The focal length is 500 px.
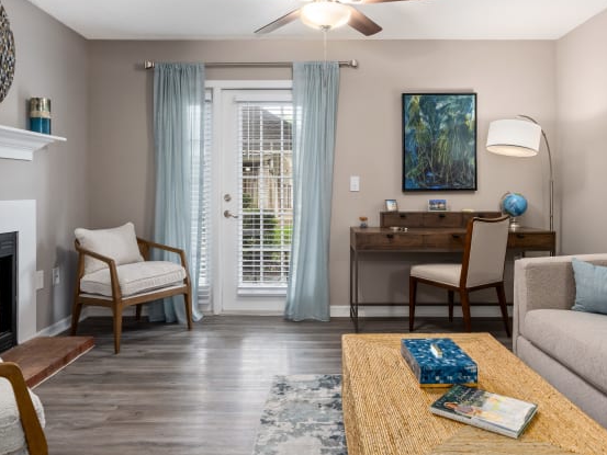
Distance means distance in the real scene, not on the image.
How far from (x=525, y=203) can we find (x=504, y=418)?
3096 millimetres

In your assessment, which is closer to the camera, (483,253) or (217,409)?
(217,409)

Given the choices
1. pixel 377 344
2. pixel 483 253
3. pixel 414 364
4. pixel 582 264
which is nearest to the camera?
pixel 414 364

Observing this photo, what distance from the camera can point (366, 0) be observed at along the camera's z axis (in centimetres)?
270

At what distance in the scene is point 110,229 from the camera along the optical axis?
4.00 meters

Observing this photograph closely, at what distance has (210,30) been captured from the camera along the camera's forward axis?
4.03 metres

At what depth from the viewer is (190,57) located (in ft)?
14.1

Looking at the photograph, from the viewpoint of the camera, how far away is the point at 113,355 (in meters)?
3.30

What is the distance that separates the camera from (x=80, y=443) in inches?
84.2

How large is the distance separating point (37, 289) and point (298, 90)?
102 inches

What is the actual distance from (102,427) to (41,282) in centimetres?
178

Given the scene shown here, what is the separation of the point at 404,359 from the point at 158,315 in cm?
278

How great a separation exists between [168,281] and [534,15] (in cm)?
339

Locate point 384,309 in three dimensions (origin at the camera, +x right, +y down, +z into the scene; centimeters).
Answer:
(71, 72, 440)

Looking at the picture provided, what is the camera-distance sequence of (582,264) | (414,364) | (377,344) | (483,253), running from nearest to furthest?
(414,364), (377,344), (582,264), (483,253)

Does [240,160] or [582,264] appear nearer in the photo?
[582,264]

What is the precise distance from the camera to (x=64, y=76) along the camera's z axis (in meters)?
3.92

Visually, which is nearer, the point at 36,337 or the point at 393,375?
the point at 393,375

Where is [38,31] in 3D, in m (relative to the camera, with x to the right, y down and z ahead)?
(-1.92, -1.43, 3.55)

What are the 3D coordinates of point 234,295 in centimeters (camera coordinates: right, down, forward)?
(-62, 60, 447)

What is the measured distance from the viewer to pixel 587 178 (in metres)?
3.91

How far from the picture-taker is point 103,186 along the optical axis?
14.4 feet

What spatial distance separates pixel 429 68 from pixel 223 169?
2005mm
